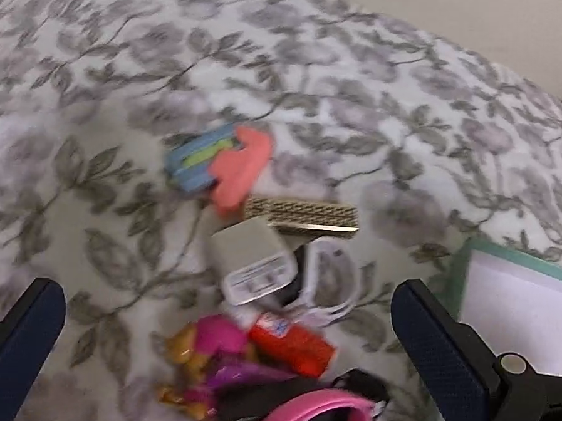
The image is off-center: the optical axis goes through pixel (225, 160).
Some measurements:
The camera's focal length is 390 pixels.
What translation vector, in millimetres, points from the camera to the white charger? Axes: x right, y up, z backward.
(14, -50, -211)
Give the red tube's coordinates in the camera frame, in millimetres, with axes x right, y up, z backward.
(37, -98, -203)
